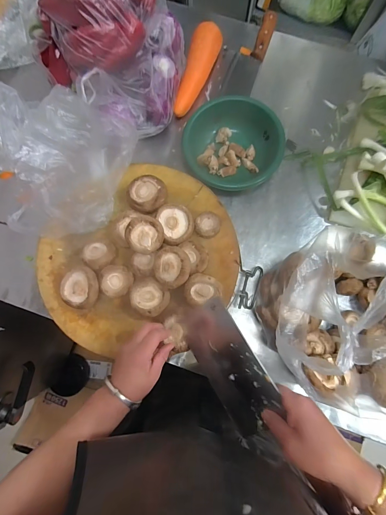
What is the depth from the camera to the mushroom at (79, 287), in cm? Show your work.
Edges: (79, 266), (79, 308)
True size across the line of sight ≈ 7.3 cm
Apparent size = 308 - 266 = 42 px
Focal length ≈ 270 px
Distance = focal length · true size / apparent size = 270 · 7.3 / 42 = 46.9 cm
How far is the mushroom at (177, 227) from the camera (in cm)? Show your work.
Edges: (174, 204), (174, 245)
True size across the line of sight ≈ 7.5 cm
Apparent size = 245 - 204 = 41 px
Distance = focal length · true size / apparent size = 270 · 7.5 / 41 = 49.4 cm
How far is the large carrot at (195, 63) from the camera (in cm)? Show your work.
Edges: (208, 20), (182, 117)
True size across the line of sight ≈ 22.1 cm
Apparent size = √((208 - 182)² + (117 - 20)²) = 100 px
Distance = focal length · true size / apparent size = 270 · 22.1 / 100 = 59.7 cm
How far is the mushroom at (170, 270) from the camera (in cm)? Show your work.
Edges: (171, 246), (171, 289)
True size across the line of sight ≈ 7.3 cm
Apparent size = 289 - 246 = 43 px
Distance = focal length · true size / apparent size = 270 · 7.3 / 43 = 45.8 cm
